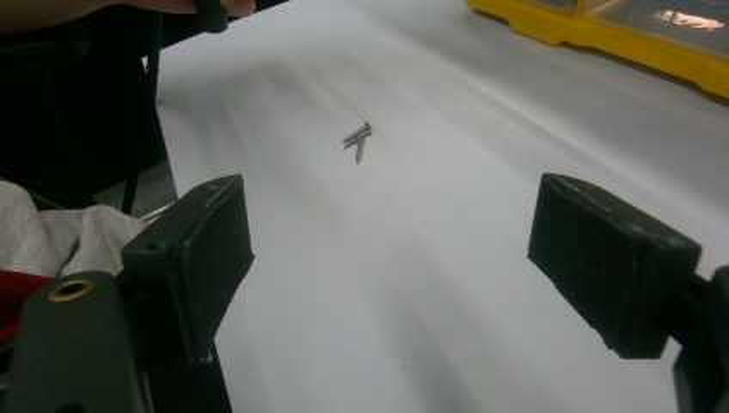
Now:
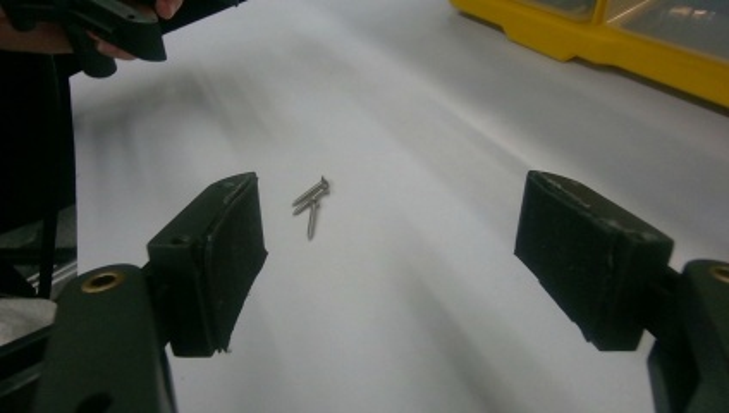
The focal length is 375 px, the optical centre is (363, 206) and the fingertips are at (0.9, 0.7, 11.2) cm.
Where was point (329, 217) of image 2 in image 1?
[372, 150]
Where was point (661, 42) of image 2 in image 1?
[626, 27]
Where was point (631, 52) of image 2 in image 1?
[605, 36]
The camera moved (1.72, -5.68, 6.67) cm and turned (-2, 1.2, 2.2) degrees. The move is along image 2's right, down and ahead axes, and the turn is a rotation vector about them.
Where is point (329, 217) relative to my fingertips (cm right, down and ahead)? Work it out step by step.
Match in image 1: (372, 150)
Lens distortion: small
With the camera's turn undone = (372, 150) rotated by (2, -1.2, -2.2) degrees = (362, 136)
Disparity in y = 136 - 217 = -81 px
Pixels from centre = 136 - 206 = -70 px
Depth = (focal length * move down - pixels from centre * move ahead) / disparity = (375 * (-5.68) - (-70) * 6.67) / (-81) = (-2130 - (-466.9)) / (-81) = -1663.1 / (-81) = 20.5 cm
Right of the camera = (x - centre x) * depth / focal length = (329 - 363) * 20.5 / 375 = -1.9 cm
Down from the camera = (y - centre y) * depth / focal length = (217 - 206) * 20.5 / 375 = 0.6 cm
Offset = (right, down, depth) - fingertips = (-1.9, 0.6, 20.5) - (0.9, 0.7, 11.2) = (-2.8, -0.1, 9.3) cm
Between the fingers? no
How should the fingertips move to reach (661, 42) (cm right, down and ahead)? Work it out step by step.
Match in image 1: (626, 27)
Lens distortion: small
With the camera's turn undone = (626, 27) rotated by (2, -1.2, -2.2) degrees = (612, 3)
Disparity in x = 612 - 661 = -49 px
Pixels from centre = 612 - 363 = 249 px
Depth = (focal length * move right - pixels from centre * move ahead) / disparity = (375 * 1.72 - 249 * 6.67) / (-49) = (645 - 1660.83) / (-49) = -1015.83 / (-49) = 20.7 cm
Right of the camera: about 16.6 cm
Down from the camera: about -9.2 cm
Offset = (right, down, depth) - fingertips = (16.6, -9.2, 20.7) - (0.9, 0.7, 11.2) = (15.7, -9.9, 9.5) cm
Between the fingers? no
